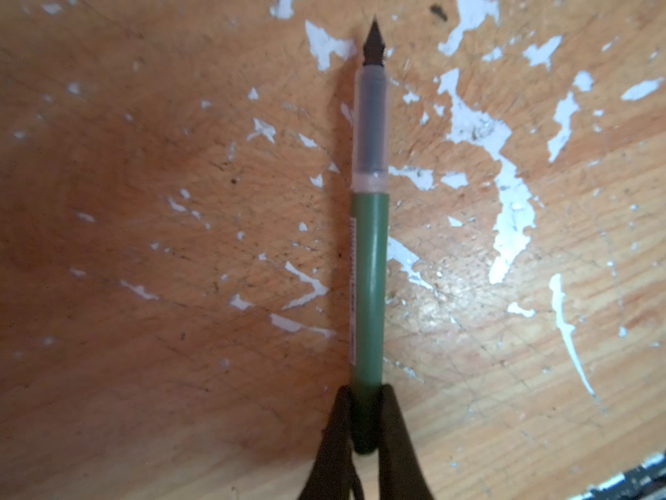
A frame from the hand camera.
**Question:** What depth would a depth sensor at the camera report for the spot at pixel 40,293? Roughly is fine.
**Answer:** About 10 cm

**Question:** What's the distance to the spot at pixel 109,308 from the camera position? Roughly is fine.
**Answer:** About 10 cm

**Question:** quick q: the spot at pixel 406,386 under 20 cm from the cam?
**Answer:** Yep

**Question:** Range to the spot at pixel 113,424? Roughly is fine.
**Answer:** About 11 cm

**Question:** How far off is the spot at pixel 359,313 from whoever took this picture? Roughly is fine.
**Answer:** About 9 cm

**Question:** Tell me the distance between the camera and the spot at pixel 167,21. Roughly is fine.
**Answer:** About 9 cm

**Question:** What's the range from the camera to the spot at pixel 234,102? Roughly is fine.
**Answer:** About 9 cm

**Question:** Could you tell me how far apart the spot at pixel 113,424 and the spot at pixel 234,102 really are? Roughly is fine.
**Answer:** About 11 cm

